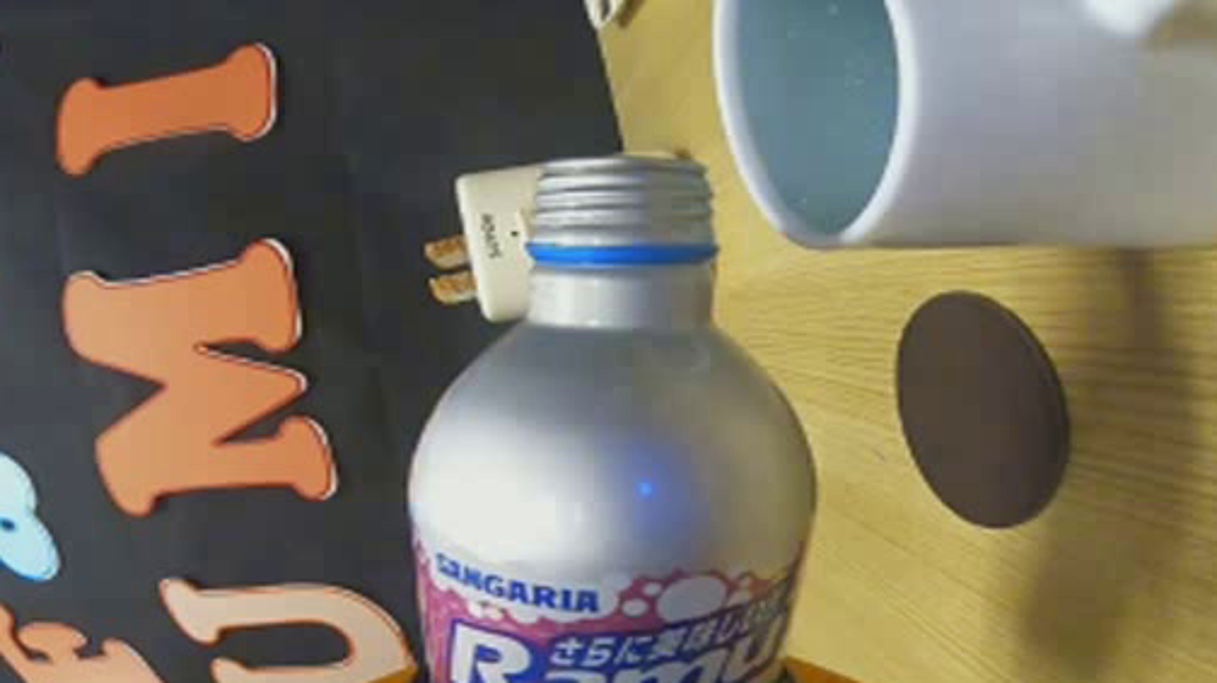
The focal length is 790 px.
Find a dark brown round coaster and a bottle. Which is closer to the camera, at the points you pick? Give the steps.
Dark brown round coaster: at (979, 382), depth ≈ 25.4 cm
Bottle: at (614, 459), depth ≈ 10.1 cm
Comparison: 10.1 < 25.4
Answer: bottle
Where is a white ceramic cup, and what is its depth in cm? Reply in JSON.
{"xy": [1000, 85], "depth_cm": 9.4}
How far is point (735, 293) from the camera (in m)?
0.494
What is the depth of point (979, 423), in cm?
26.0
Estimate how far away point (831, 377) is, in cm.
38.2
